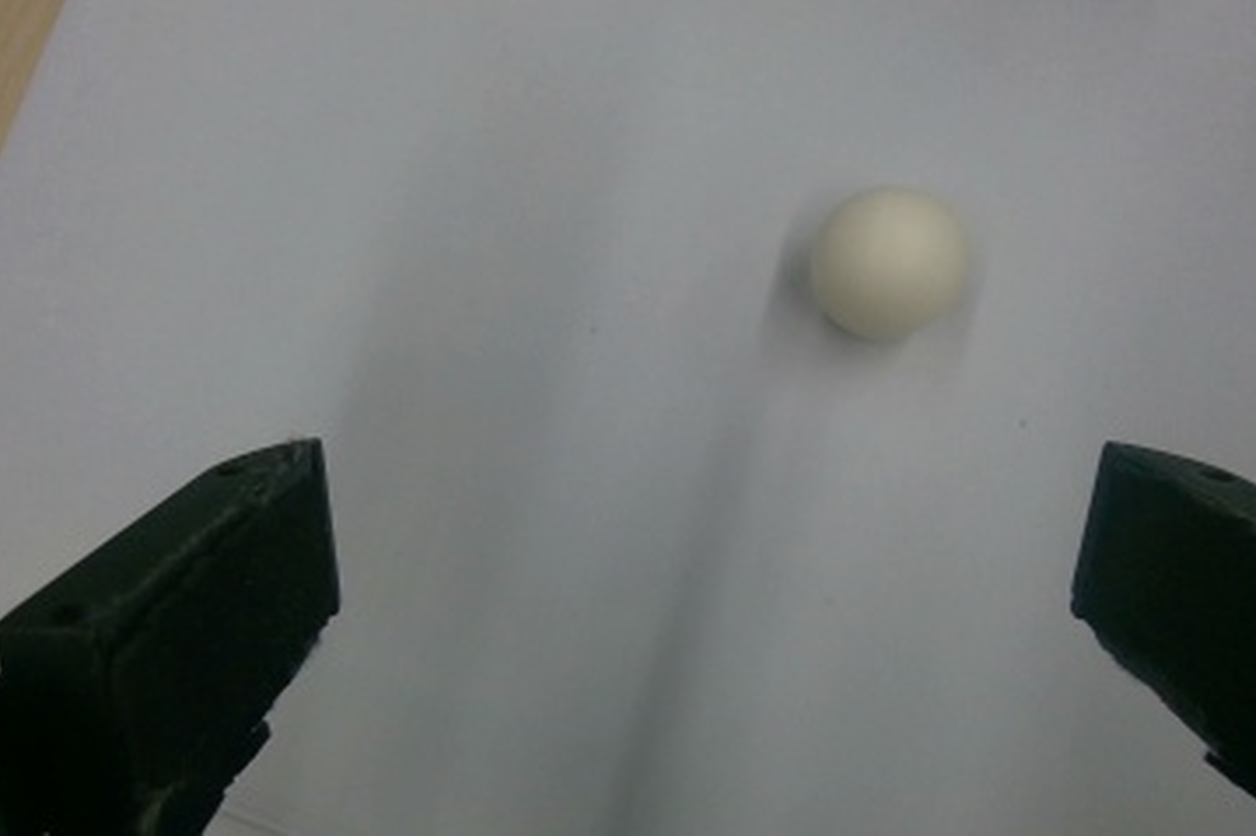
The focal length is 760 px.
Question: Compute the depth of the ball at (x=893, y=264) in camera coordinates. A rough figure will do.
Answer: Roughly 7 inches from the viewpoint.

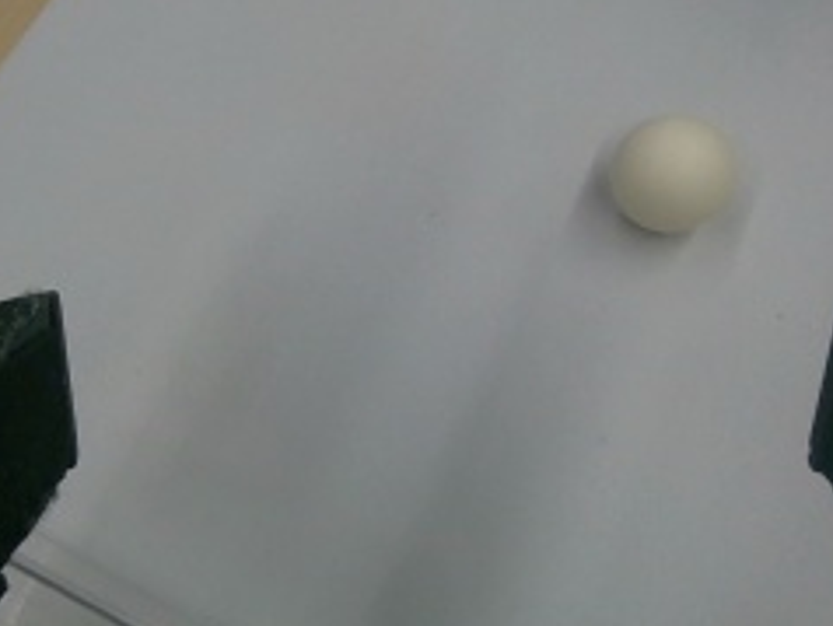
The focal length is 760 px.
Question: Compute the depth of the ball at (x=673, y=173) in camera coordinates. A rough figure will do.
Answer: Roughly 10 inches from the viewpoint.

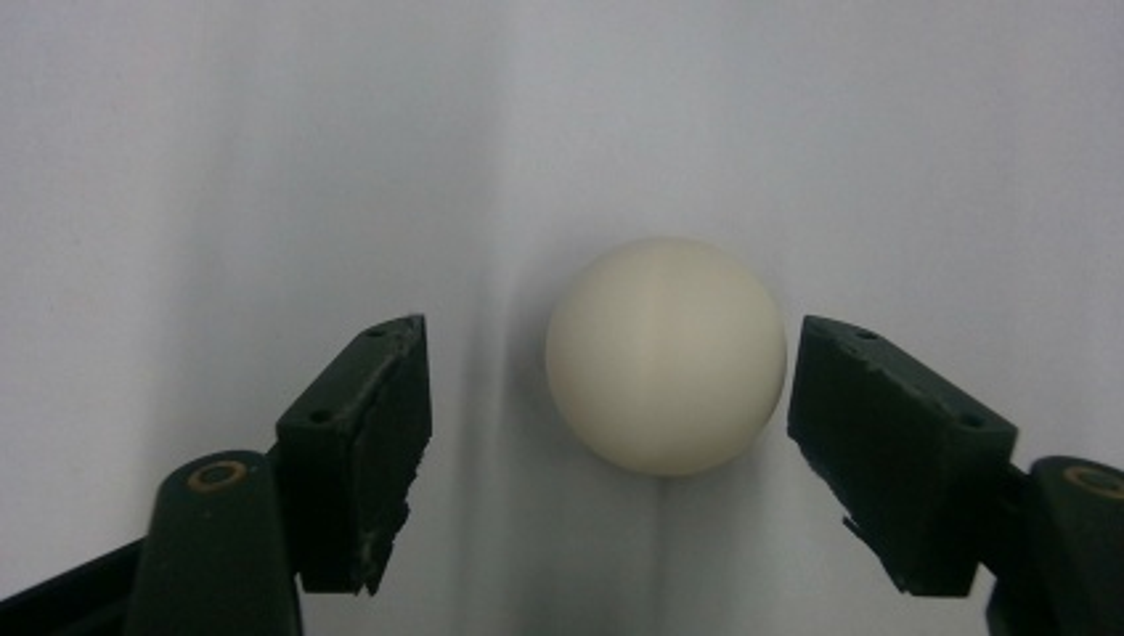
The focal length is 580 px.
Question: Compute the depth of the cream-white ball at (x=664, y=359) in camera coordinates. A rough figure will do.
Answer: Roughly 3 inches from the viewpoint.

